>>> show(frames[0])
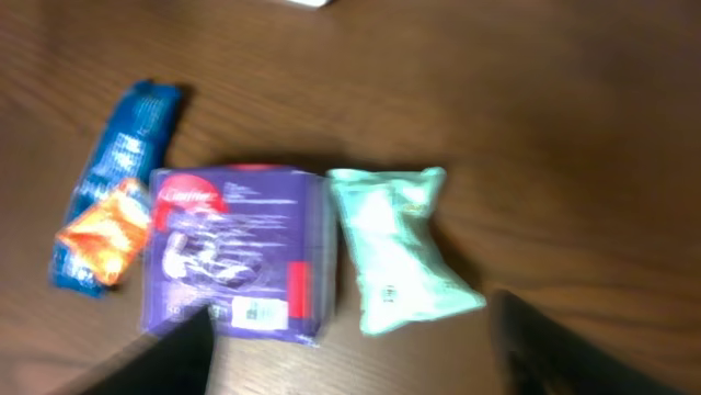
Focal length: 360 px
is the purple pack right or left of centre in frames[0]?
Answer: left
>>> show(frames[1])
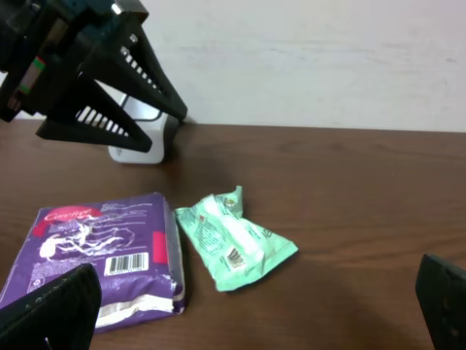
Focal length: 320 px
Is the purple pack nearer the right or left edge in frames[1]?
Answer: left
